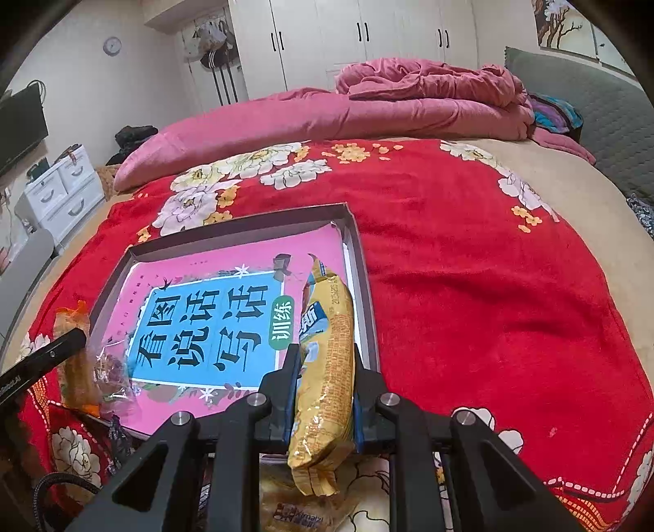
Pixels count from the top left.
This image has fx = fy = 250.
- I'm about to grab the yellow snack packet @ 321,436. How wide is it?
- about 2 cm
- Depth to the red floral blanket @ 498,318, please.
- about 17 cm
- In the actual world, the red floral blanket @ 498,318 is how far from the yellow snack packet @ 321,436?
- about 18 cm
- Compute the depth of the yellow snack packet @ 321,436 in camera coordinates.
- about 7 cm
